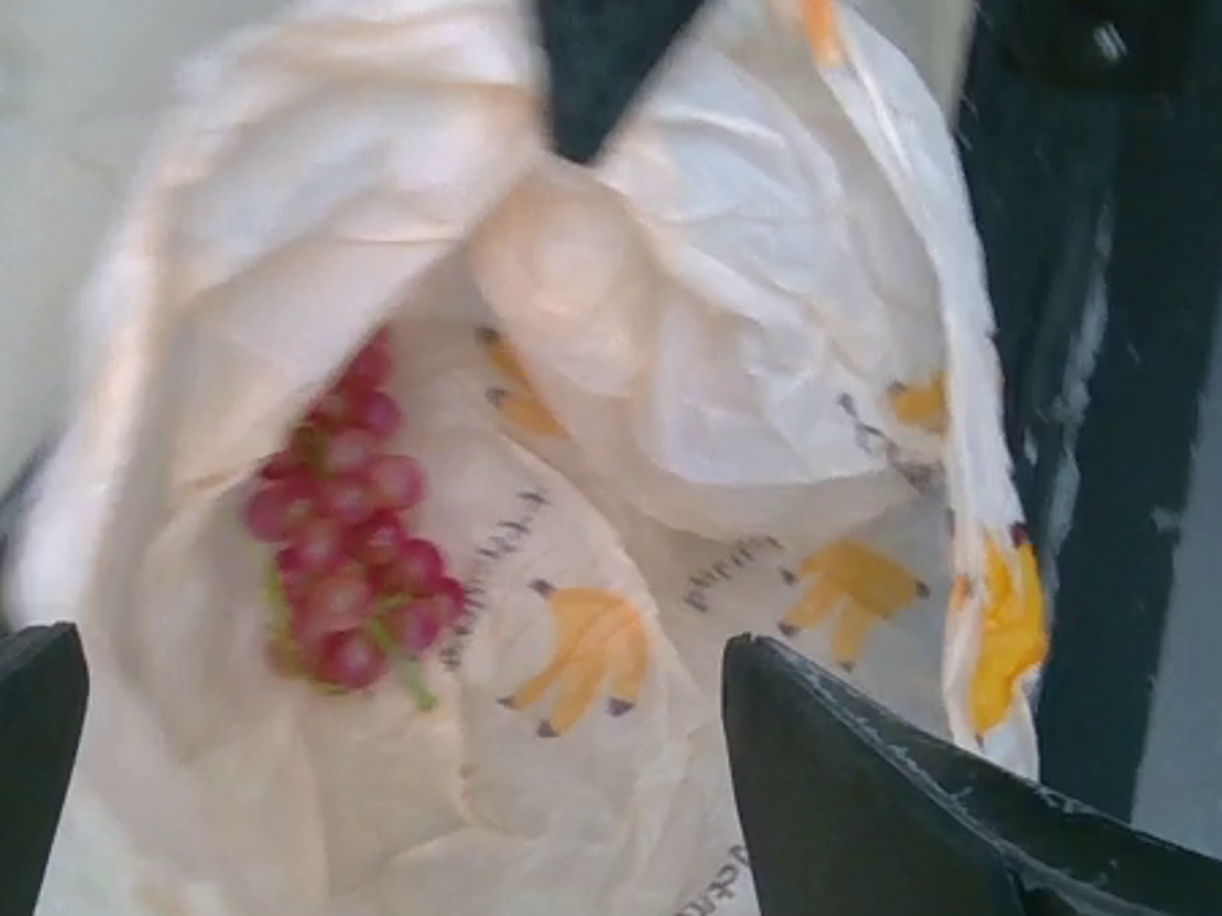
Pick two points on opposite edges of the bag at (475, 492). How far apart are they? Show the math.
Physical size ≈ 25.1 cm
Edge pixels: (84, 335), (1027, 714)
Apparent size = √((1027 - 84)² + (714 - 335)²) = 1016 px
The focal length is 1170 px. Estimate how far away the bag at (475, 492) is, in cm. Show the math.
Distance from the camera = focal length × physical size / apparent size = 1170 × 25.1 / 1016 = 28.9 cm
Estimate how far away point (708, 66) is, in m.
0.278
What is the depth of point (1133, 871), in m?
0.078
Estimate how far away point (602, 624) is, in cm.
42.3
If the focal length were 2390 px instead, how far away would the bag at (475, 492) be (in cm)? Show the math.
Distance from the camera = focal length × physical size / apparent size = 2390 × 25.1 / 1016 = 59.0 cm
